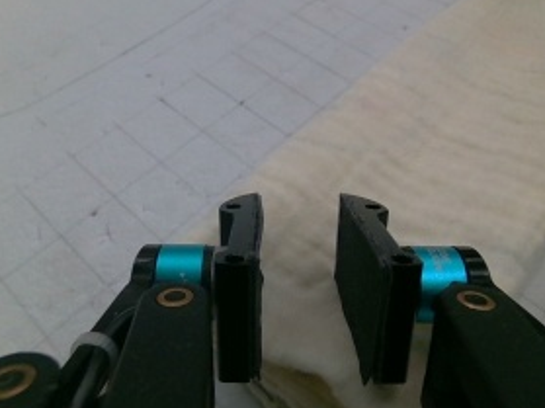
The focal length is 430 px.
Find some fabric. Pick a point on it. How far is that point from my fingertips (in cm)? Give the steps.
Where the fingertips would meet: pixel (294, 238), depth ~ 11.4 cm
Fabric: pixel (465, 135), depth ~ 14.8 cm
Ahead = object depth - fingertip depth = 14.8 - 11.4 = 3.4 cm
Right of the fingertips ~ 6.3 cm
Down from the fingertips ~ -3.4 cm
Distance = sqrt(ahead**2 + right**2 + down**2) = sqrt(3.4**2 + 6.3**2 + (-3.4)**2) = 7.9 cm
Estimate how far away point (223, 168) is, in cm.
14.5
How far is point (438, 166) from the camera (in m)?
0.14
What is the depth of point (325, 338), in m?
0.09
